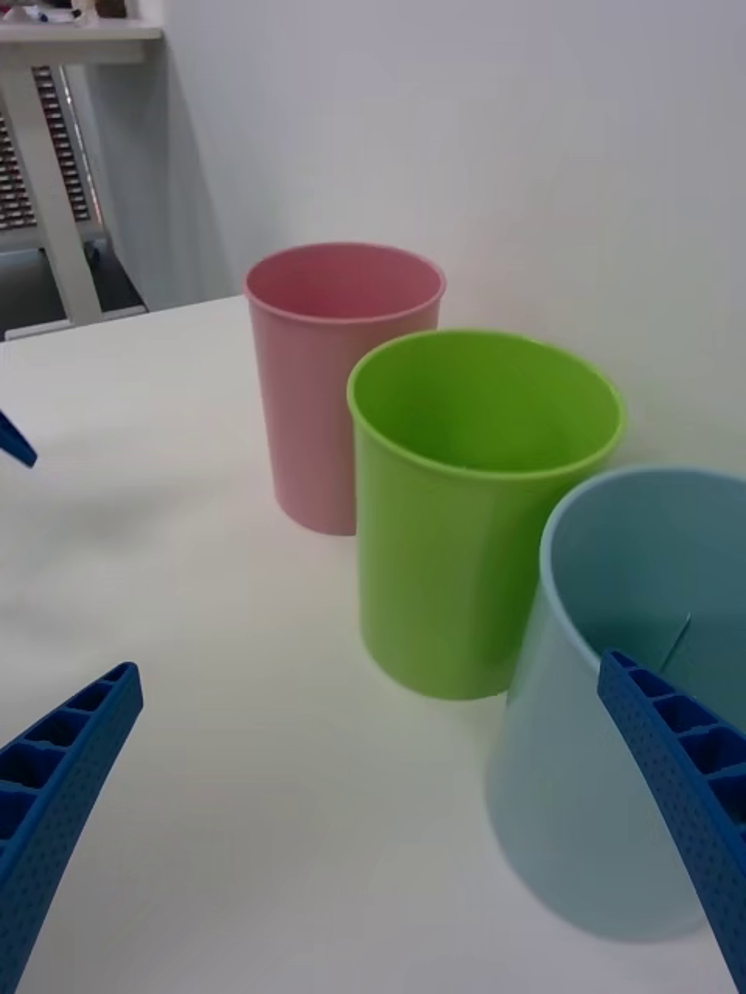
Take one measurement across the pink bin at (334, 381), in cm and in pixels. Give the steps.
True size ≈ 23.0 cm
Edges: (272, 474), (365, 242)
Size in pixels = √((365 − 272)² + (474 − 242)²) = 250 px
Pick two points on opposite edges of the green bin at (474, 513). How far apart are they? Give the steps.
True size ≈ 26.5 cm
Edges: (372, 658), (517, 336)
Size in pixels = √((517 − 372)² + (658 − 336)²) = 353 px
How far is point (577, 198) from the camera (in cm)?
46.3
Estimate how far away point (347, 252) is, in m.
0.55
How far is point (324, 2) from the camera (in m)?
0.71
